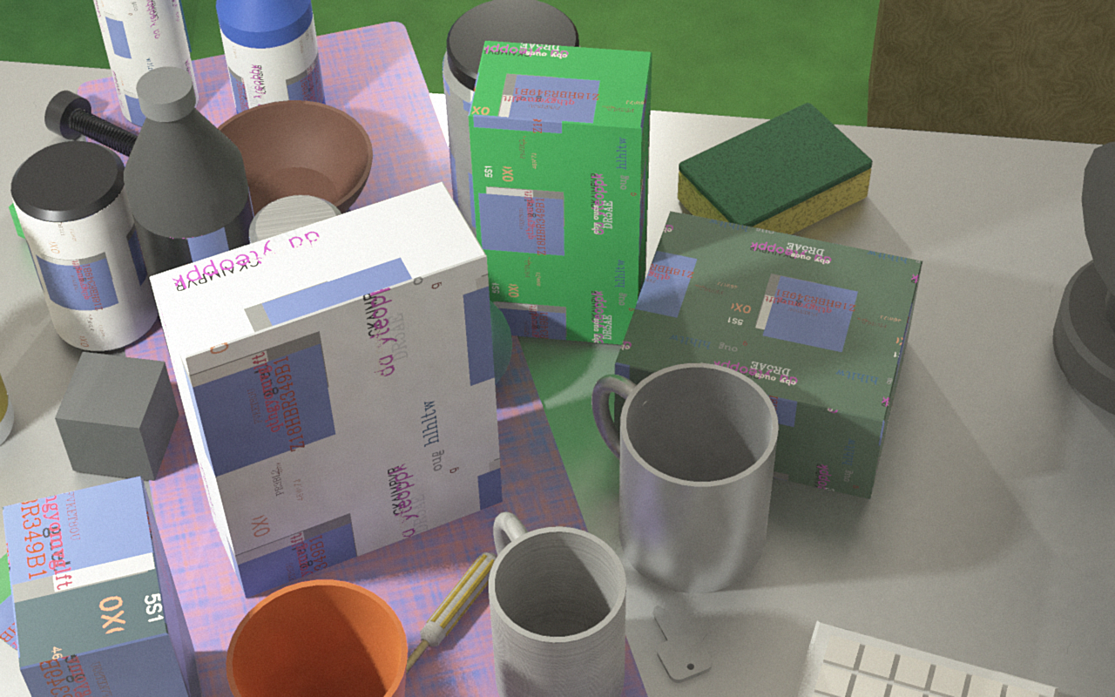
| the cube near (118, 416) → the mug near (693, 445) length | 33 centimetres |
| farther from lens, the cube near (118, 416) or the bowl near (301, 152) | the bowl |
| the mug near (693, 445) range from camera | 109 centimetres |
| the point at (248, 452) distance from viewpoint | 97 centimetres |
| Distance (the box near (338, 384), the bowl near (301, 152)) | 35 centimetres |
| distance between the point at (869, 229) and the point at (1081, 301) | 15 centimetres |
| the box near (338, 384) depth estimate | 96 centimetres |
